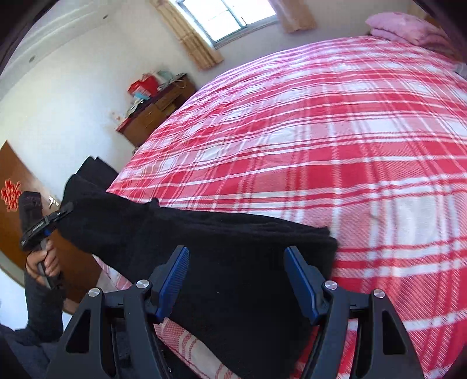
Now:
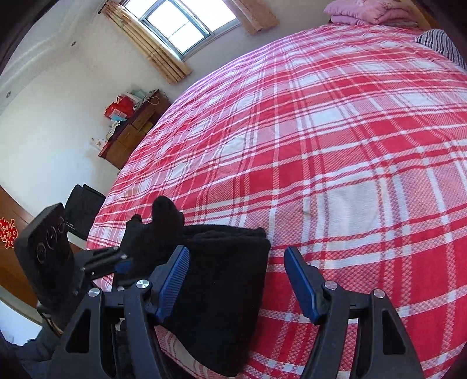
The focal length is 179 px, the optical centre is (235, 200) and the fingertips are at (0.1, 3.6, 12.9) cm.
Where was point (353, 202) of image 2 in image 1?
[418, 214]
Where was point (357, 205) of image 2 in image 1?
[421, 218]
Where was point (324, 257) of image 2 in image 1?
[392, 264]
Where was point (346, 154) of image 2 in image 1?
[407, 166]
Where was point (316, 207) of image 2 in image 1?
[385, 213]
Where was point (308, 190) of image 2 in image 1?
[375, 195]
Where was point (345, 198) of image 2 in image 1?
[411, 209]
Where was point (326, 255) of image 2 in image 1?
[394, 262]
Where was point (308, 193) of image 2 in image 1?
[375, 197]
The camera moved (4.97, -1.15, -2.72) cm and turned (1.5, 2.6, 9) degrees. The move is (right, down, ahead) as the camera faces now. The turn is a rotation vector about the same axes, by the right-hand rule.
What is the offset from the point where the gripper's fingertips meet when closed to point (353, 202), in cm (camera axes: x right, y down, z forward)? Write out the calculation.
Match in image 1: (418, 214)
Lens distortion: too large to triangulate
Depth ≈ 11.9 cm
Right of the camera ≈ 9.3 cm
Down from the camera ≈ 0.2 cm
Offset = (right, down, depth) - fingertips = (9.3, 0.2, 11.9) - (0.1, 3.6, 12.9) = (9.2, -3.4, -1.0) cm
Between the fingers? no
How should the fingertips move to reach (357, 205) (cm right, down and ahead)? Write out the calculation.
Match in image 1: (421, 218)
Lens distortion: too large to triangulate
Depth ≈ 11.6 cm
Right of the camera ≈ 9.4 cm
Down from the camera ≈ 0.4 cm
Offset = (right, down, depth) - fingertips = (9.4, 0.4, 11.6) - (0.1, 3.6, 12.9) = (9.3, -3.2, -1.3) cm
Between the fingers? no
